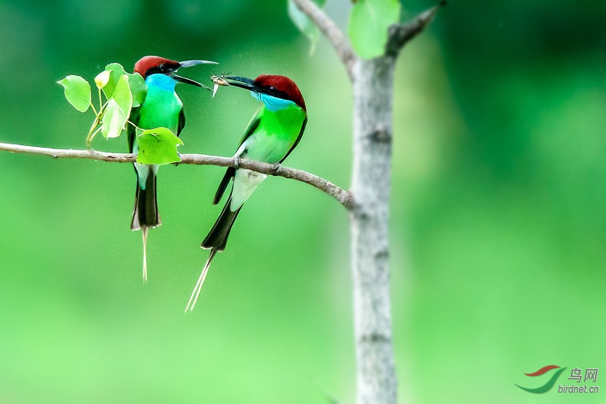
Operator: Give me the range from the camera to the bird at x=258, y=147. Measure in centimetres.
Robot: 88.1 cm
